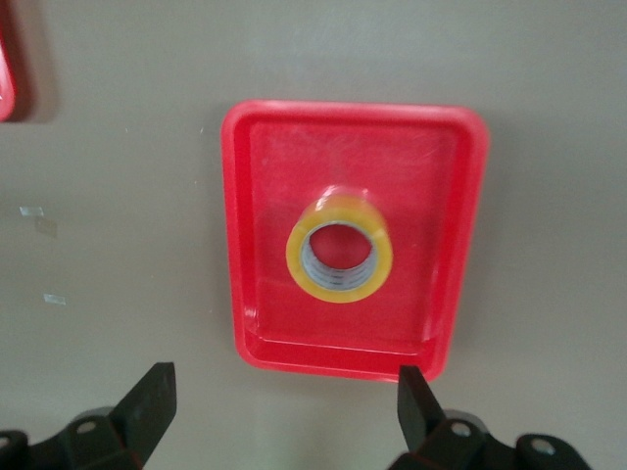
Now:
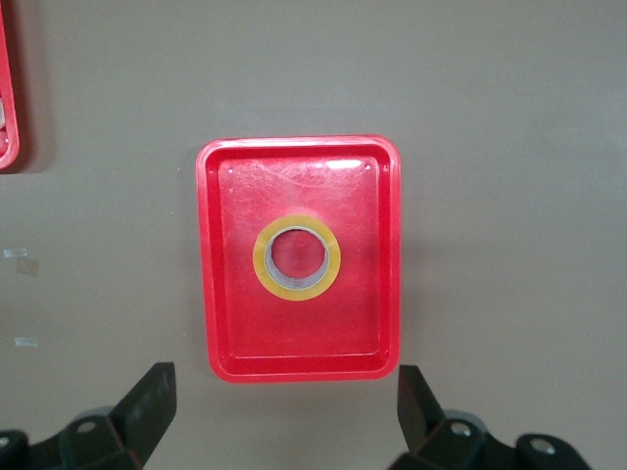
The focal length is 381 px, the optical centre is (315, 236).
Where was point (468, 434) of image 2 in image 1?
on the gripper
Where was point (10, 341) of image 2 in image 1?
[39, 296]
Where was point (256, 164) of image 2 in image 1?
[297, 130]
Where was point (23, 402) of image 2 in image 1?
[59, 353]
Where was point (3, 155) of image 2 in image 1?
[0, 102]
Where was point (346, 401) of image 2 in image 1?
[379, 395]
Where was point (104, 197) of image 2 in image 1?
[118, 158]
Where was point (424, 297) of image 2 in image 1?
[486, 304]
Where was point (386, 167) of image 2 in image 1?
[466, 149]
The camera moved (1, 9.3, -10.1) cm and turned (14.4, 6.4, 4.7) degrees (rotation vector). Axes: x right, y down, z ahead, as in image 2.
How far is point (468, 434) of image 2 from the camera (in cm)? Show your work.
In image 1: it moves with the camera, so can't triangulate
Depth ≈ 10.2 cm
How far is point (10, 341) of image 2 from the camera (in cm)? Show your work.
In image 1: (39, 296)
Lens distortion: small
With the camera's turn undone = (39, 296) rotated by (-14.4, -6.4, -4.7) degrees = (-50, 442)
Disparity in y = 442 - 341 = 101 px
Pixels from centre = 442 - 236 = 206 px
Depth = (focal length * move down - pixels from centre * move ahead) / disparity = (381 * 9.3 - 206 * (-10.1)) / 101 = (3543.3 - (-2080.6)) / 101 = 5623.9 / 101 = 55.7 cm
